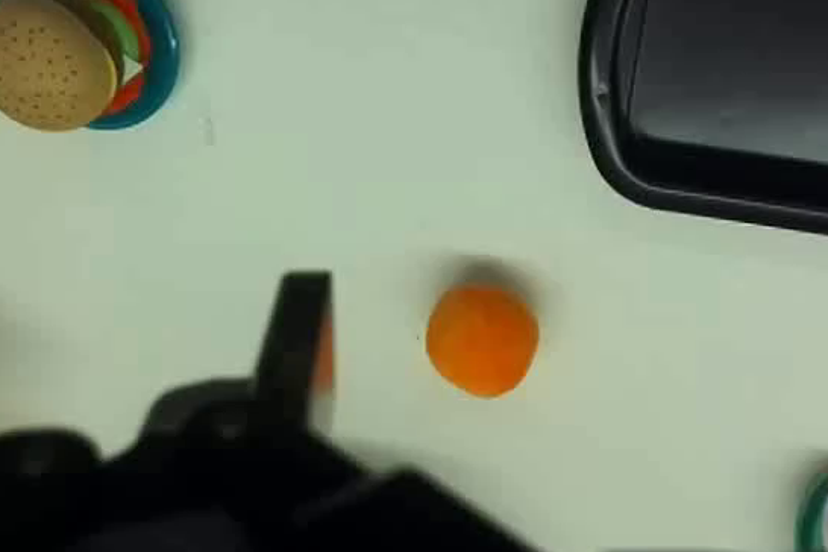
Input: Suppose the robot's fingers can barely span the orange toy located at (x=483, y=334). Would they span the black ribbed tray located at (x=825, y=12)? Answer in JSON.
Output: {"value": "no"}
Input: Centered and lined up on top of the orange toy, would the black ribbed tray located at (x=825, y=12) extend past both ends of it? Answer in JSON.
Output: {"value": "yes"}
